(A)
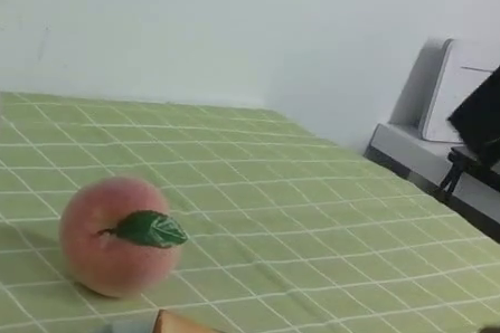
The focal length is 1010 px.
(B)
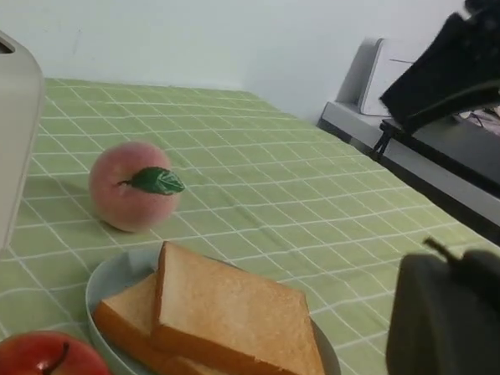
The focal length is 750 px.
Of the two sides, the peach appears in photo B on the left.
